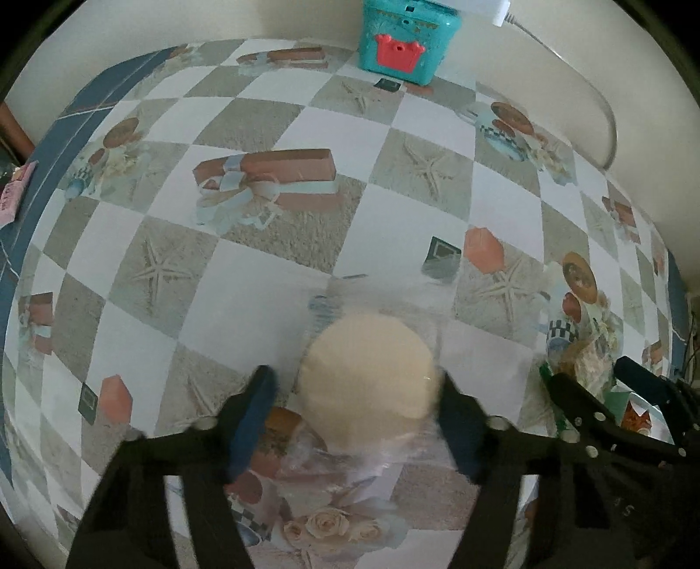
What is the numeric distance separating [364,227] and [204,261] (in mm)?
89

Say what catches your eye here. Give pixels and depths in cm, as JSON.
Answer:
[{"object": "pale bun", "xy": [368, 378], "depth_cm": 10.3}, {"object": "printed tablecloth", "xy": [245, 280], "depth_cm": 13.0}]

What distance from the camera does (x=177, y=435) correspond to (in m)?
0.07

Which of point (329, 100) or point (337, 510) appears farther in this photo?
point (329, 100)

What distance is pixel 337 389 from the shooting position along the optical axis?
103 mm

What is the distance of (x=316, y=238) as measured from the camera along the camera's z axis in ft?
0.45

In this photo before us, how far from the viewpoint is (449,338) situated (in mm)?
133

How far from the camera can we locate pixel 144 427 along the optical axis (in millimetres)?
106

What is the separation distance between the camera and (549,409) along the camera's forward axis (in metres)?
0.13

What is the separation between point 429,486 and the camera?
0.377ft

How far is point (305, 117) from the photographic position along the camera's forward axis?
0.520 feet

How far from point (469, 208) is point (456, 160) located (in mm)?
42

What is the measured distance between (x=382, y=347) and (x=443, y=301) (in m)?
0.05

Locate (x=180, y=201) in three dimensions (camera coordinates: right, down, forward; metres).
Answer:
(-0.106, -0.063, 0.136)

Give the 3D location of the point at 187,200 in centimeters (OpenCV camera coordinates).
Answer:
(-10.0, -6.2, 13.7)

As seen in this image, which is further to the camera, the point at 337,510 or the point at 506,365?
the point at 506,365

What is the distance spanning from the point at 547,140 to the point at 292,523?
388mm

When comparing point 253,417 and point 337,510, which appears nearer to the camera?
point 253,417
